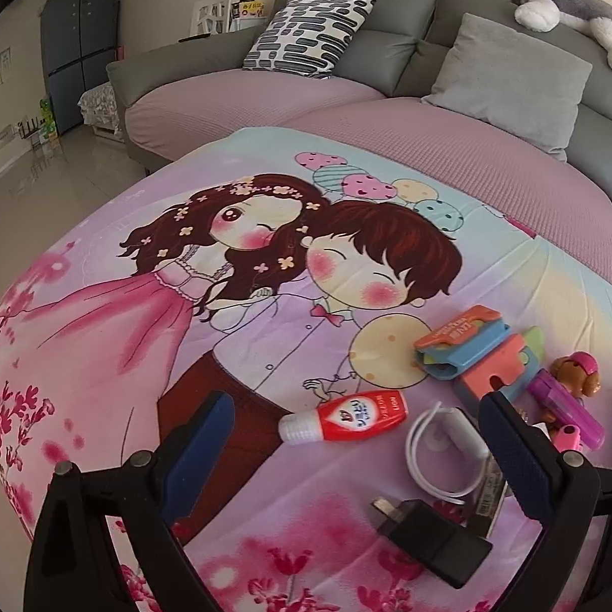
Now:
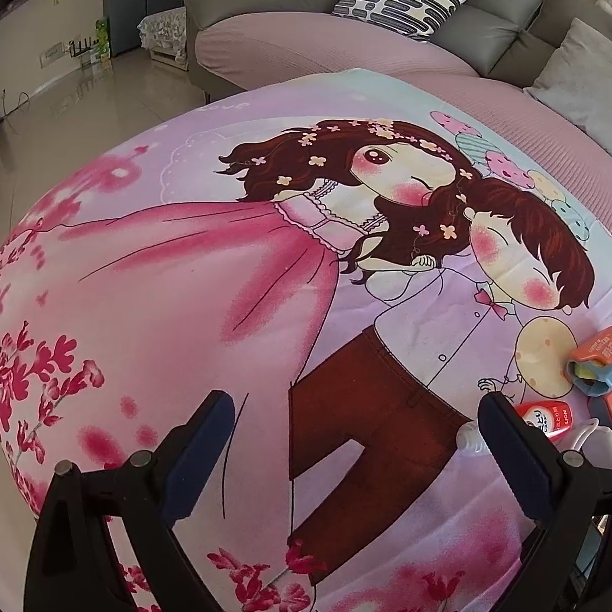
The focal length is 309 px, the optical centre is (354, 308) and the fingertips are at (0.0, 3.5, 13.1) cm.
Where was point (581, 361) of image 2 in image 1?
[422, 348]
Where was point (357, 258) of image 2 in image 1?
[206, 302]
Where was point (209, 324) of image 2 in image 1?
[110, 364]
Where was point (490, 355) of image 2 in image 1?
[319, 358]
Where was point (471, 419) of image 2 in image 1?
[292, 412]
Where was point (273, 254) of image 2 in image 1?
[149, 310]
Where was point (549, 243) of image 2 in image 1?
[400, 245]
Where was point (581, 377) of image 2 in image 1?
[428, 364]
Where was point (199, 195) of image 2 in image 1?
[107, 276]
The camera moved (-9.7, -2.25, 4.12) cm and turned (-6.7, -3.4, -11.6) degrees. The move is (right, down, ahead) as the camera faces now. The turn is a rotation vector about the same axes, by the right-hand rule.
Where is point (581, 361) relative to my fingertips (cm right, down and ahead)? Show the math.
Match in image 1: (422, 348)
Lens distortion: too large to triangulate
Depth ≈ 16.1 cm
Right of the camera ≈ 14.9 cm
Down from the camera ≈ 3.5 cm
Offset = (right, down, depth) - fingertips = (14.9, 3.5, 16.1) - (0.0, 3.5, 13.1) = (14.9, 0.0, 3.0) cm
If I closed now, would that point be between the fingertips? no
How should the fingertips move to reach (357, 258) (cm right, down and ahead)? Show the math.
Match in image 1: (206, 302)
Lens distortion: too large to triangulate
Depth ≈ 18.1 cm
Right of the camera = (x - centre x) * depth / focal length = (357 - 354) * 18.1 / 309 = 0.2 cm
Down from the camera = (y - centre y) * depth / focal length = (258 - 308) * 18.1 / 309 = -2.9 cm
Offset = (right, down, depth) - fingertips = (0.2, -2.9, 18.1) - (0.0, 3.5, 13.1) = (0.2, -6.4, 5.0) cm
If I closed now, would that point be between the fingertips? no
